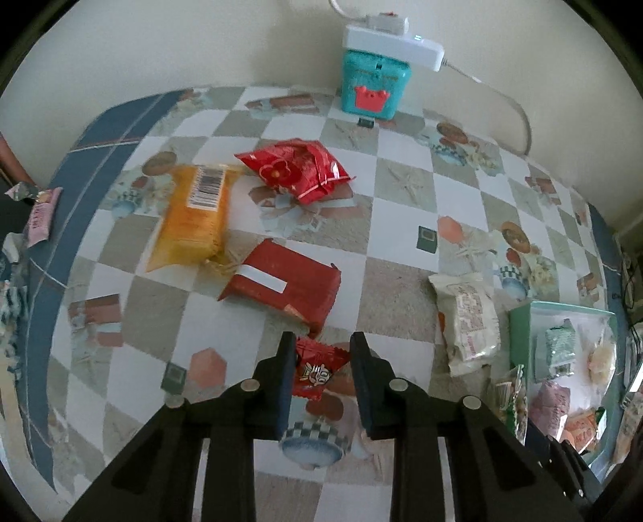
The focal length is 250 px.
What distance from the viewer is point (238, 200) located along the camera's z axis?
20.7 cm

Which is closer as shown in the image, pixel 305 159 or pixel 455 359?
pixel 455 359

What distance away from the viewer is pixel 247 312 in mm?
174

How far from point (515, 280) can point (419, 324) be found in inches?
5.14

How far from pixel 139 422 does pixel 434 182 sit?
1.179ft

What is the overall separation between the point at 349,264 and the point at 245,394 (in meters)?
0.137

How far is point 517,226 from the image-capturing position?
8.75 inches

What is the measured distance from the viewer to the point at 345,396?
0.515 feet

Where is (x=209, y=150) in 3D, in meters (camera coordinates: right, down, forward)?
(-0.123, -0.140, 0.230)

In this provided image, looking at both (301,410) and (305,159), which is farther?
(305,159)

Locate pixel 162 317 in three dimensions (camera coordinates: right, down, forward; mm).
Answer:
(-125, 33, 166)

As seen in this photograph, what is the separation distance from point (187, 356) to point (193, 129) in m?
0.271

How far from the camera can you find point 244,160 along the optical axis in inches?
7.18

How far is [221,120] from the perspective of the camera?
25.2 cm

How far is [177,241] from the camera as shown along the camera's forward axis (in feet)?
0.491

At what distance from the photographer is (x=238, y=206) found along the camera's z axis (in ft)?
0.672

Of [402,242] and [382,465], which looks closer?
[382,465]

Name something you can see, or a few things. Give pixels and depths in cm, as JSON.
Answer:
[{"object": "small red candy", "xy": [318, 372], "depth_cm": 11.6}, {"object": "orange pack", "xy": [197, 217], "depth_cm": 15.6}, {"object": "desk", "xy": [402, 289], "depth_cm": 18.7}]
